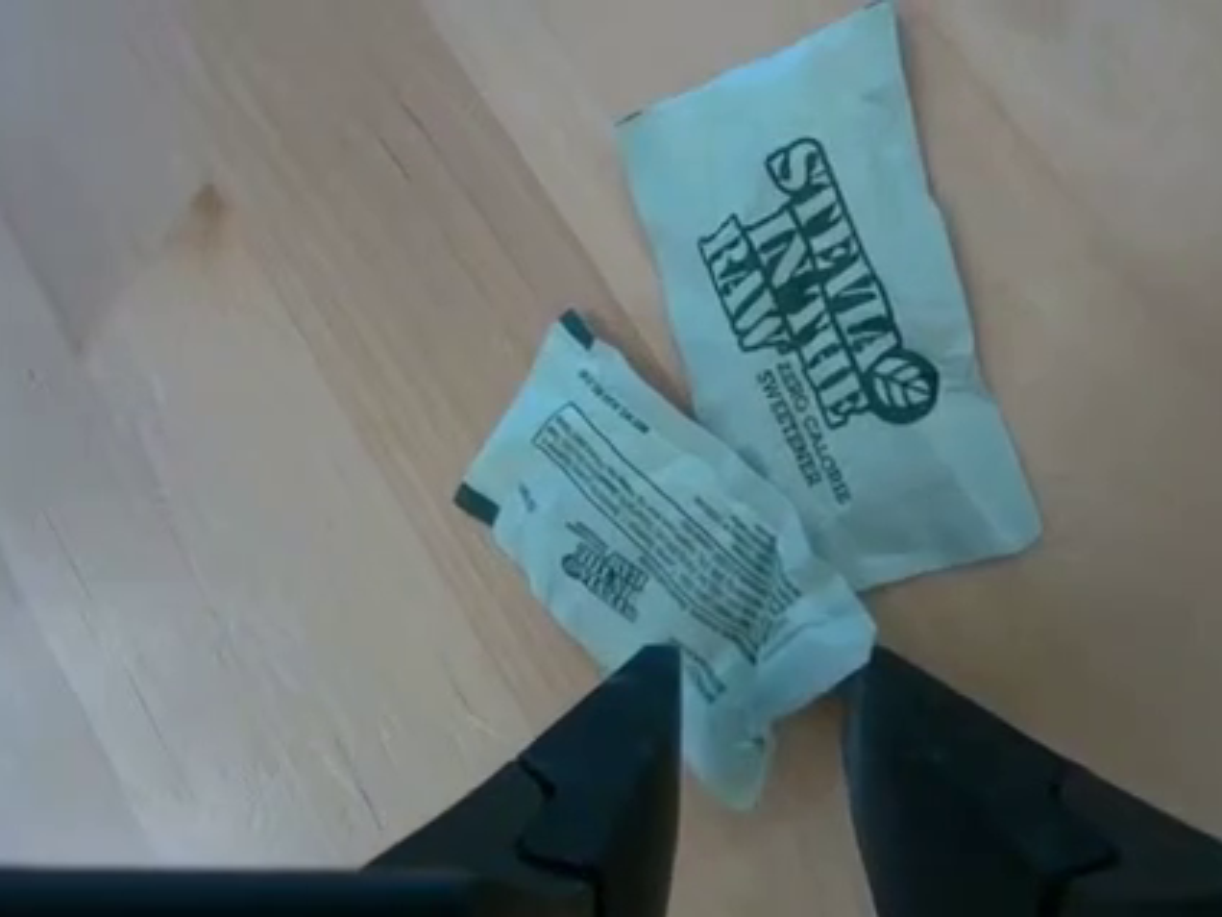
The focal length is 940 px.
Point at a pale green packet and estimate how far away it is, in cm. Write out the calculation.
Pixel: (819, 307)
Opposite edges: (752, 64), (899, 577)
Size in pixels = √((899 − 752)² + (577 − 64)²) = 534 px
True size ≈ 5.7 cm
Depth = focal length × true size / size in pixels = 940 × 5.7 / 534 = 10.0 cm
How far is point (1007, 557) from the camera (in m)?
0.093
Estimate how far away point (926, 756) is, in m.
0.081
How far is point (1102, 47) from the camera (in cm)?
8.5
